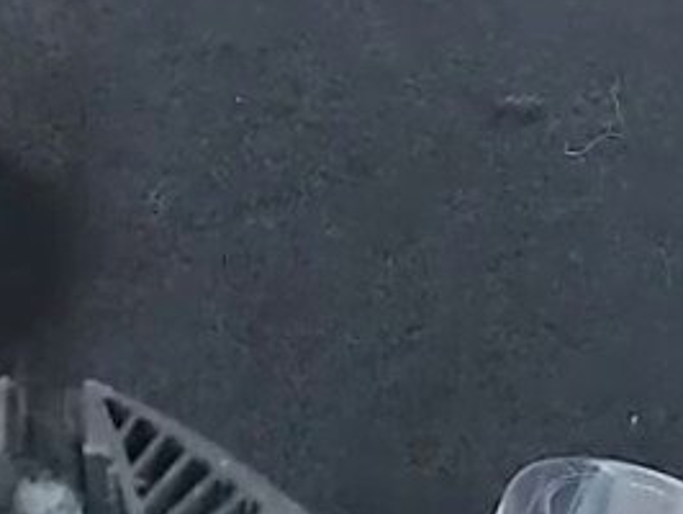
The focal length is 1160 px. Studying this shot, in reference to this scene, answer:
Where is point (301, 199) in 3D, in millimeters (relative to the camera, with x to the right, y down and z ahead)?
(-9, -13, 255)

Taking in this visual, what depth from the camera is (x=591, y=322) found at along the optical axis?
0.248 metres

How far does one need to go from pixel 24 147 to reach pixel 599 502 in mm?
140

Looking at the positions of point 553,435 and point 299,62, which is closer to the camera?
point 553,435

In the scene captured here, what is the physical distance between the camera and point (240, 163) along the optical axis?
0.258m

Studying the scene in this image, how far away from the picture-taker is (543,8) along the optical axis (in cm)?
30.4

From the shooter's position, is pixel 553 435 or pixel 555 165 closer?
pixel 553 435

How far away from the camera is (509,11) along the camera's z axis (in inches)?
11.88

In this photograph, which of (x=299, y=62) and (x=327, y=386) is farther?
(x=299, y=62)

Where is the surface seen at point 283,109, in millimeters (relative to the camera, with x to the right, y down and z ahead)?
(-13, -34, 270)

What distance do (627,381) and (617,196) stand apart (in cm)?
4.8

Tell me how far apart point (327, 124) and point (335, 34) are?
0.100ft

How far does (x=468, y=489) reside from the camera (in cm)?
22.1

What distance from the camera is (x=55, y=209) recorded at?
24.2 cm

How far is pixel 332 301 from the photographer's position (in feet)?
0.787

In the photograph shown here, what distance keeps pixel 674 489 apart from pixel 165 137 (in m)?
0.131

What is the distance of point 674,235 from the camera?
266 mm

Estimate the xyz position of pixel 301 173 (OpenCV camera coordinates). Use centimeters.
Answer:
(-0.9, -1.8, 25.9)

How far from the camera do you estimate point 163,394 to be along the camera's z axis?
22.0 cm

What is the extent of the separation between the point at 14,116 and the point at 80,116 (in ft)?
0.050

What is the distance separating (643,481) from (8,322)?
118 millimetres
